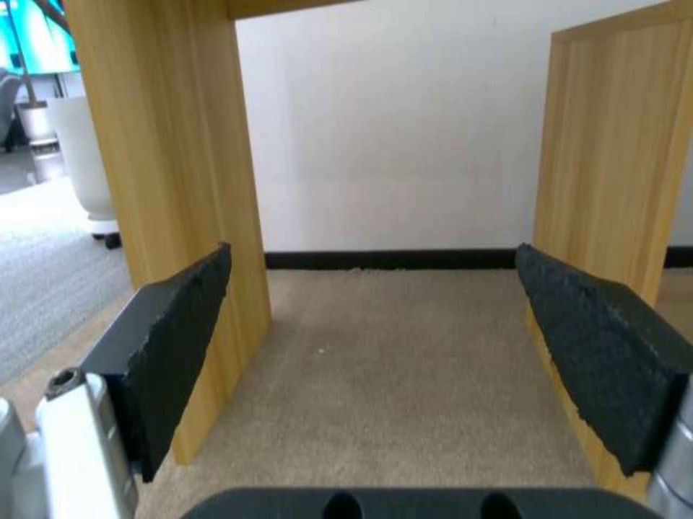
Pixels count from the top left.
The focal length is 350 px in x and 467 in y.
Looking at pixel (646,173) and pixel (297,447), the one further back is pixel (297,447).
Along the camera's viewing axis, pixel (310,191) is 42.5 inches out.
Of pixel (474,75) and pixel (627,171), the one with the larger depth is pixel (474,75).
